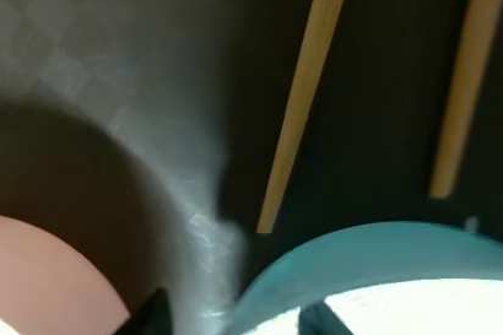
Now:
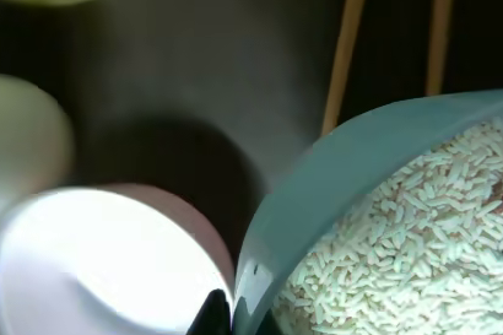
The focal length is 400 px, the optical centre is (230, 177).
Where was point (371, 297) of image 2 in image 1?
out of view
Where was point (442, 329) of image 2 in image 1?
out of view
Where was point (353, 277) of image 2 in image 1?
out of view
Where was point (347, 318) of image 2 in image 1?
out of view
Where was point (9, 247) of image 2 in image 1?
out of view
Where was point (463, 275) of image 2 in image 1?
out of view
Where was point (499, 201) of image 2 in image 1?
out of view
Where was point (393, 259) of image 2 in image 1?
out of view
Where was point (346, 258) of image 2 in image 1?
out of view
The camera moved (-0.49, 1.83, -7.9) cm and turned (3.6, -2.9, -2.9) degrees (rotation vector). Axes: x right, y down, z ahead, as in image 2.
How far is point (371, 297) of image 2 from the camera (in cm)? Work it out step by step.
Match in image 1: out of view, so can't triangulate
Estimated depth ≈ 12.8 cm
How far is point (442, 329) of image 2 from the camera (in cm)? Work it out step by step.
Match in image 1: out of view, so can't triangulate
Estimated depth ≈ 13.1 cm
